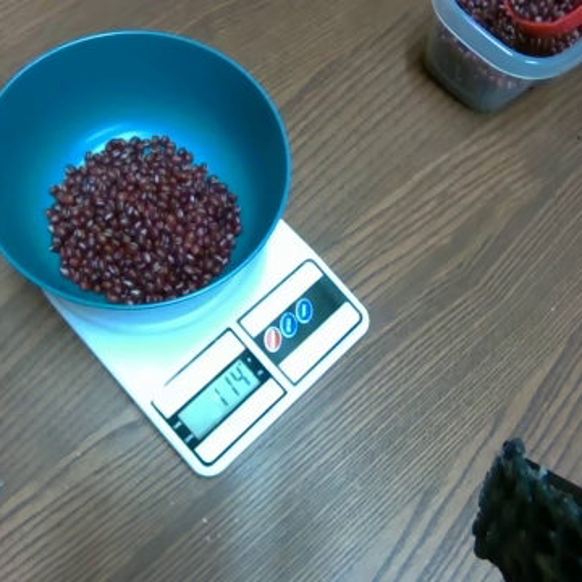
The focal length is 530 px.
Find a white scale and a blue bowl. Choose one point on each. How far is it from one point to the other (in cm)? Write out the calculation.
White scale: pixel (214, 358), depth ~ 32.9 cm
Blue bowl: pixel (128, 83), depth ~ 32.7 cm
Difference in the image plane ~ 18.0 cm
Depth difference = 32.9 - 32.7 = 0.2 cm
Total distance = sqrt(difference in the image plane**2 + depth difference**2) = sqrt(18.0**2 + 0.2**2) = 18.0 cm
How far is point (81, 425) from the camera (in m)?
0.330
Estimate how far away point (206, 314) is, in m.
0.334
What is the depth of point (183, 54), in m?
0.308
